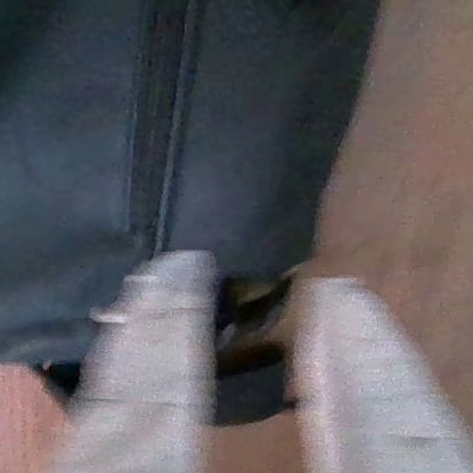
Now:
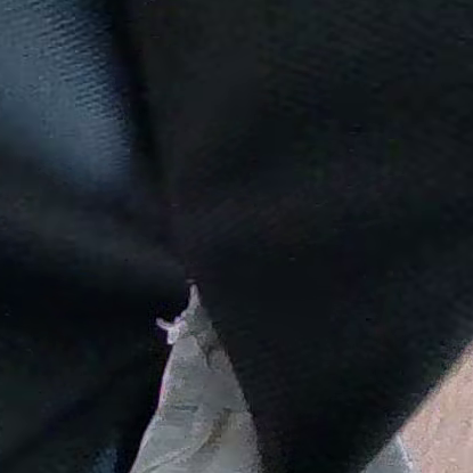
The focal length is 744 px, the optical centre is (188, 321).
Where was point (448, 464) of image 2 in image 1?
out of view
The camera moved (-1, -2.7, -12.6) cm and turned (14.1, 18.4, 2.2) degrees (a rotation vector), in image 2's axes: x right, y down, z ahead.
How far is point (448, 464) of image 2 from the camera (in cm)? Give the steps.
Match in image 1: out of view, so can't triangulate
Depth ~ 84.3 cm
